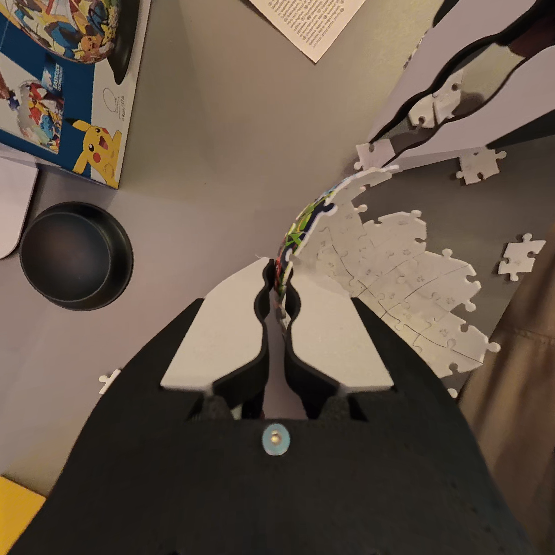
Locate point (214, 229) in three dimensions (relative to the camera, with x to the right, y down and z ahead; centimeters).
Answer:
(-5.4, -4.0, 19.6)

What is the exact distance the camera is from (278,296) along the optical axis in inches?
4.63

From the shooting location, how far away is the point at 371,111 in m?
0.19

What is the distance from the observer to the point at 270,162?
0.626ft

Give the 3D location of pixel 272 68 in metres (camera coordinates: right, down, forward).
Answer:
(-0.004, -0.165, 0.184)

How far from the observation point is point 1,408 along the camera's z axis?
0.21m

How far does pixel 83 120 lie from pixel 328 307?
7.53 inches

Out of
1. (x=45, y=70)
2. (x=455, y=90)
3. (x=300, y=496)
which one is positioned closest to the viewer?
(x=300, y=496)

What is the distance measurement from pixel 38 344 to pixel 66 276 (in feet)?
0.24

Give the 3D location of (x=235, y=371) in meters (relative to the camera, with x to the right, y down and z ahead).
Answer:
(-0.012, 0.027, 0.066)

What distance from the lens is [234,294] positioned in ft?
0.32

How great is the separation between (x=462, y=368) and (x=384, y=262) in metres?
0.08

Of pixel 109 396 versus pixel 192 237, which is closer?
pixel 109 396

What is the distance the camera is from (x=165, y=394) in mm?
61

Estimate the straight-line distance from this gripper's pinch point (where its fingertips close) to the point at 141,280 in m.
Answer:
0.13

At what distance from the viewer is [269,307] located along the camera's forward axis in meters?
0.11

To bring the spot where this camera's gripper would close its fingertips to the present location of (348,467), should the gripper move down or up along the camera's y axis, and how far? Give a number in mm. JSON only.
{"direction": "down", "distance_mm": 47}

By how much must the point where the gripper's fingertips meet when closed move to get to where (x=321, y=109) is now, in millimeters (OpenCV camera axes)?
(35, -125, 44)

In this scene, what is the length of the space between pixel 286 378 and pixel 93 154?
0.643ft

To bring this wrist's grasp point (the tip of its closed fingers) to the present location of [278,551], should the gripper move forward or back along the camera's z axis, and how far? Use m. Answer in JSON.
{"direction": "back", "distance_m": 0.107}

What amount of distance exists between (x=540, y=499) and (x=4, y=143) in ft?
1.54

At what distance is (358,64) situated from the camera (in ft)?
0.60

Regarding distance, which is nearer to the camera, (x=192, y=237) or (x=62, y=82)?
(x=62, y=82)

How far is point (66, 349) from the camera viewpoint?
0.21 m

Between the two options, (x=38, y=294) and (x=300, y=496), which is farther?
(x=38, y=294)

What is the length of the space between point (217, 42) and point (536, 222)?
11.66 inches

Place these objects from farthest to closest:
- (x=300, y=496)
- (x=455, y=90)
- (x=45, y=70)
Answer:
(x=455, y=90) > (x=45, y=70) > (x=300, y=496)
